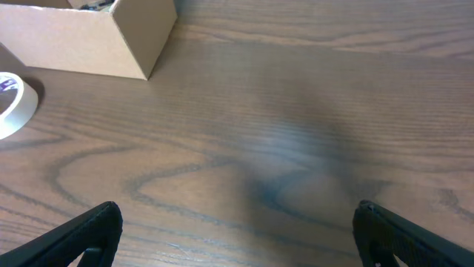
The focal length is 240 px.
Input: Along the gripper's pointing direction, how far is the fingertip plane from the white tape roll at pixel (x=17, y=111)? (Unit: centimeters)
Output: 19.6 cm
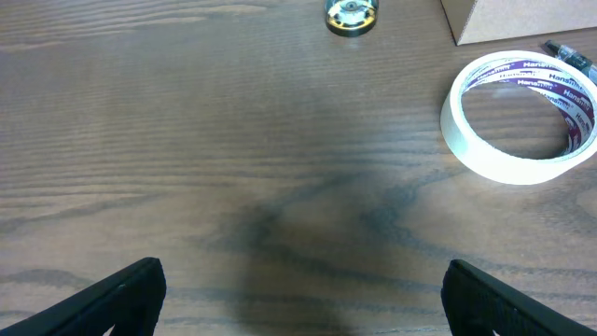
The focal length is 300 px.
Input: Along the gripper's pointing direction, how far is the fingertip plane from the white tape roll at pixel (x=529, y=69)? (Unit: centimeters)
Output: 14.7 cm
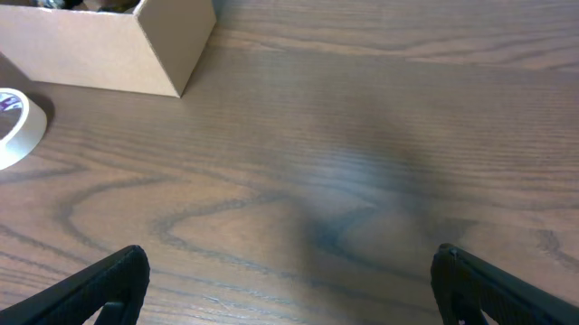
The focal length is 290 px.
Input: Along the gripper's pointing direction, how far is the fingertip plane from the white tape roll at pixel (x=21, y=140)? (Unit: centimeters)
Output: 19.5 cm
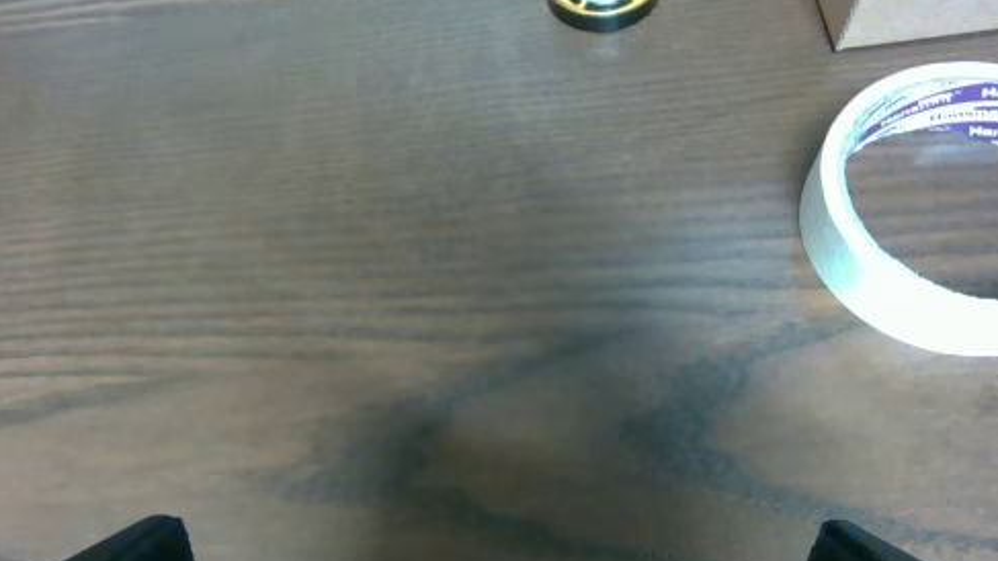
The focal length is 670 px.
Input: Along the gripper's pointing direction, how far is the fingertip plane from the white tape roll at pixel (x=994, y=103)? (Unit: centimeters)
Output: 14.7 cm
